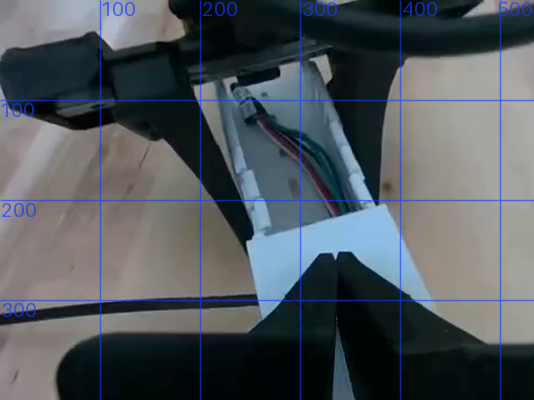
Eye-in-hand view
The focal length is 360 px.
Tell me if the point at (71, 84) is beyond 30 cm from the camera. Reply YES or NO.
NO
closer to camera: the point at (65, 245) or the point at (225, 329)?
point at (225, 329)
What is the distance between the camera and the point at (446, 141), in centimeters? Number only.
20.3
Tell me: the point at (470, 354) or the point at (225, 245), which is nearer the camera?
point at (470, 354)
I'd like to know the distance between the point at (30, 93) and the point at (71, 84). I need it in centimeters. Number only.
1.4
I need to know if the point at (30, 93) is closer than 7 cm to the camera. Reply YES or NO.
NO
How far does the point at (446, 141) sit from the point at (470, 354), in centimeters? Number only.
19.4
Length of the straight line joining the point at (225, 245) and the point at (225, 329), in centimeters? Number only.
4.2
